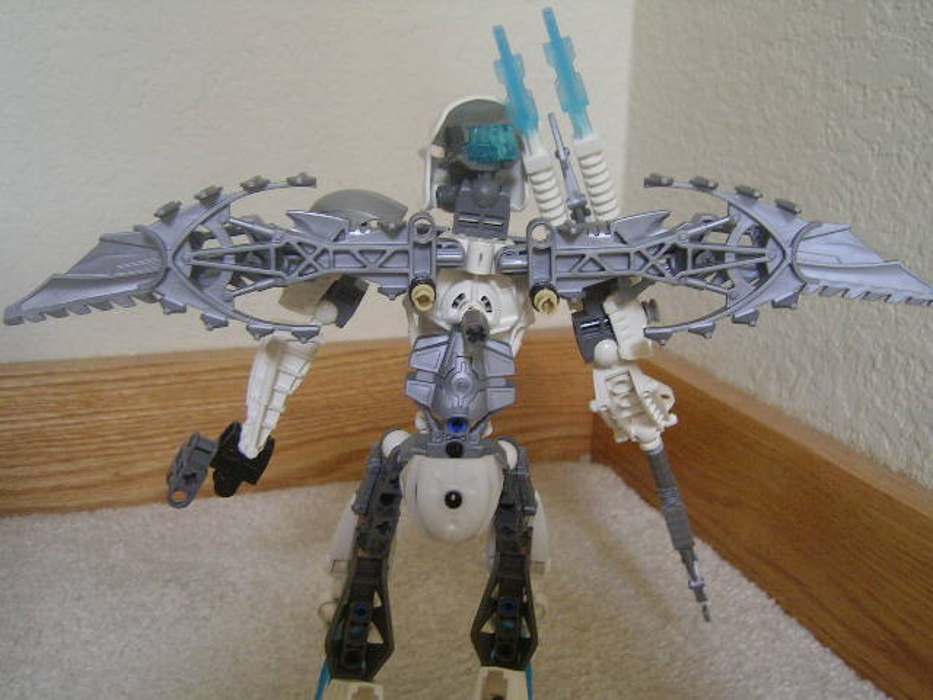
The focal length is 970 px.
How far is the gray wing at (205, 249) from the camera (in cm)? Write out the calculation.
Endpoints: (4, 320), (460, 249)
True size ≈ 14.0 cm
Size in the image = √((460 - 4)² + (320 - 249)²) = 461 px
Depth = focal length × true size / size in the image = 970 × 14.0 / 461 = 29.5 cm
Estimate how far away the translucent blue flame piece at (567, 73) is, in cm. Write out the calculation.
Endpoints: (547, 8), (585, 137)
True size ≈ 4.2 cm
Size in the image = √((585 - 547)² + (137 - 8)²) = 134 px
Depth = focal length × true size / size in the image = 970 × 4.2 / 134 = 30.4 cm
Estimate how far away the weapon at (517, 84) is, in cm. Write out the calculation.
Endpoints: (497, 25), (530, 139)
True size ≈ 3.7 cm
Size in the image = √((530 - 497)² + (139 - 25)²) = 119 px
Depth = focal length × true size / size in the image = 970 × 3.7 / 119 = 30.2 cm
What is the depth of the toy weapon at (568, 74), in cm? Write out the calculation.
Endpoints: (547, 7), (584, 137)
True size ≈ 4.2 cm
Size in the image = √((584 - 547)² + (137 - 7)²) = 135 px
Depth = focal length × true size / size in the image = 970 × 4.2 / 135 = 30.2 cm
